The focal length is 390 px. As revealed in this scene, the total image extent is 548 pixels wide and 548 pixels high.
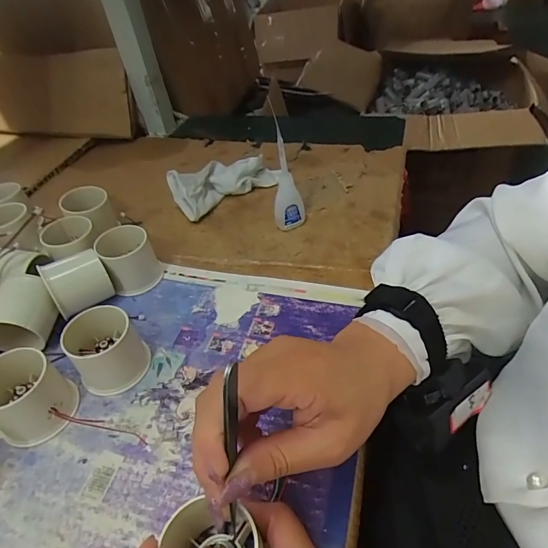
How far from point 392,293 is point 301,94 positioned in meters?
1.093

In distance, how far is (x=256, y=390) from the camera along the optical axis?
0.169 metres

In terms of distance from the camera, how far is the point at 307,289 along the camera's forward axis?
375 millimetres

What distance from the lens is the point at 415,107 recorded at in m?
1.381

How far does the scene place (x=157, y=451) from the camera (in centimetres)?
27.3

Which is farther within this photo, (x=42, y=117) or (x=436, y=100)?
(x=436, y=100)

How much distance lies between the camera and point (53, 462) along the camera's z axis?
277 millimetres

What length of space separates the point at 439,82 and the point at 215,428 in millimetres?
1762

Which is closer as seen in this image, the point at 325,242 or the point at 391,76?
the point at 325,242

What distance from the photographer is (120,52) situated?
0.598 meters

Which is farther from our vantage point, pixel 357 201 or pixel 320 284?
pixel 357 201

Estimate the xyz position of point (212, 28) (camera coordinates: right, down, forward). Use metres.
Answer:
(-0.133, -0.533, 0.837)

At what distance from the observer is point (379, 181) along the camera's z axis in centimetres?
50.9

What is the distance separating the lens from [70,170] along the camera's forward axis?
0.603 metres

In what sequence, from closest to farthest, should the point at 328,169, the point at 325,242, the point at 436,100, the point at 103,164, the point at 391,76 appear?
1. the point at 325,242
2. the point at 328,169
3. the point at 103,164
4. the point at 436,100
5. the point at 391,76

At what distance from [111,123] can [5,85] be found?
158 mm

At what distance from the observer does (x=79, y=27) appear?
24.06 inches

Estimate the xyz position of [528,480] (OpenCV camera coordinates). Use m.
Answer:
(0.129, 0.105, 0.196)

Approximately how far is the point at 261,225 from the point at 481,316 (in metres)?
0.260

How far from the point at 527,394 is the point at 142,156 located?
0.587m

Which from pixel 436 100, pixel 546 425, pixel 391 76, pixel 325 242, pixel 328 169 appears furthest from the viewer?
pixel 391 76

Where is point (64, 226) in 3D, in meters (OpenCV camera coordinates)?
(-0.224, -0.051, 0.413)

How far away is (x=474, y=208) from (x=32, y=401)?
1.286 ft
